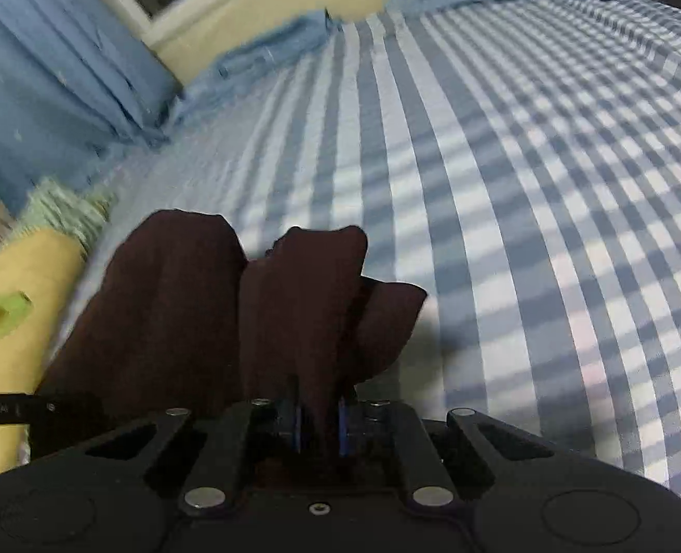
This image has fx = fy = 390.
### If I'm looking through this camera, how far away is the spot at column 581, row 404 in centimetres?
Somewhere near 20.6 centimetres.

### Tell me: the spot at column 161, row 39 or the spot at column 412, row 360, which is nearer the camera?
The spot at column 412, row 360 is nearer.

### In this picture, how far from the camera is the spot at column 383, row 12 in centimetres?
About 84.0 centimetres.

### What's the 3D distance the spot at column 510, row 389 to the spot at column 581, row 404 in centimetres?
Estimated: 5.1 centimetres.

